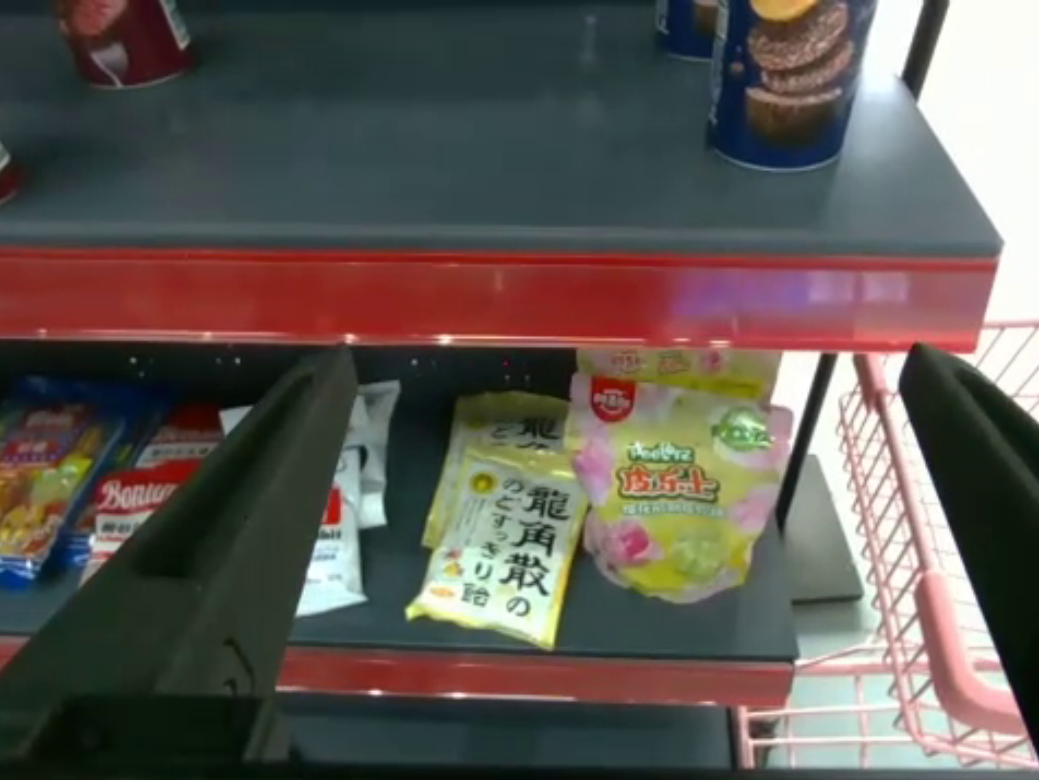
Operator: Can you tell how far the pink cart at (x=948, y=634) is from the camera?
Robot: It's about 39.2 cm away.
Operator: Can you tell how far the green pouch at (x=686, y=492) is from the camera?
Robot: It's about 56.5 cm away.
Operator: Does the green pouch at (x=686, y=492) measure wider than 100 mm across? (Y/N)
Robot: Y
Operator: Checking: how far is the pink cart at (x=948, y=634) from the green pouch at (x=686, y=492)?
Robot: Close to 21.6 cm.
